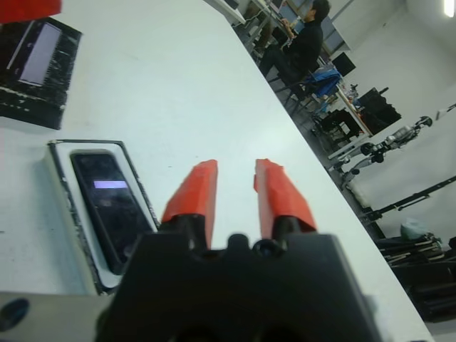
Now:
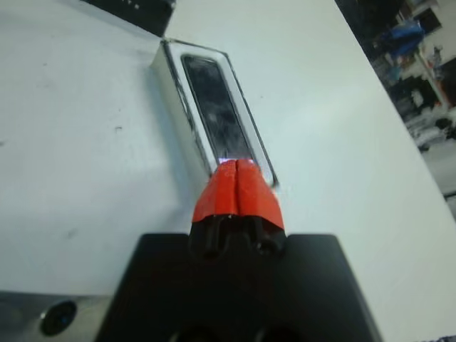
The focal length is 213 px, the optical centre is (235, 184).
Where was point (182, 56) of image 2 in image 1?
[70, 154]
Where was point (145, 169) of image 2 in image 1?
[28, 267]
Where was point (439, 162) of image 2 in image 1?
[368, 182]
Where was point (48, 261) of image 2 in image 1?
out of view
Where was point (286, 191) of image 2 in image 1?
hidden
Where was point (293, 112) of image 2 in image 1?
hidden
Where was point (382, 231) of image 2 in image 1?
hidden
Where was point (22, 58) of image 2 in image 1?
out of view
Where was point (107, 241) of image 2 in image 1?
out of view
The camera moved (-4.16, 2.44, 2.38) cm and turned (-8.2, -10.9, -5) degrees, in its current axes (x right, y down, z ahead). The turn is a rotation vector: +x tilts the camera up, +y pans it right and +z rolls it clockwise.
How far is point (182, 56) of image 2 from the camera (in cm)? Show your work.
Match in image 1: (70, 154)
Lens distortion: small
Corrected for the turn = (70, 154) rotated by (8.2, 10.9, 5) degrees = (127, 116)
Parallax in y = 116 − 56 = 60 px
Pixels from centre = 116 − 184 = -68 px
Depth = (focal length × move down − pixels from centre × move ahead) / parallax = (213 × 2.44 − (-68) × 2.38) / 60 = (519.72 − (-161.84)) / 60 = 681.56 / 60 = 11.4 cm
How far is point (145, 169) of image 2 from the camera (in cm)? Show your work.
Match in image 1: (28, 267)
Lens distortion: too large to triangulate
Depth ≈ 10.4 cm
